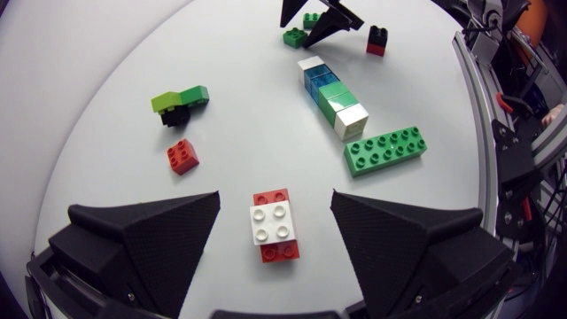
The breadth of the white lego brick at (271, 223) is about 3.1 cm.
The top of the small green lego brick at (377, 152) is 2.3 cm above the table.
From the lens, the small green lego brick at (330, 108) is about 21.4 cm away.
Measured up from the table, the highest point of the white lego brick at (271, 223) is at 5.2 cm.
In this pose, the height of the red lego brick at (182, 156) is 2.3 cm.
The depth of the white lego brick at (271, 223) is 14.4 cm.
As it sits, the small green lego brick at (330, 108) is 3.2 cm tall.
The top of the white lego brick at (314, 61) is 3.2 cm above the table.
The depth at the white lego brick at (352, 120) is 19.4 cm.
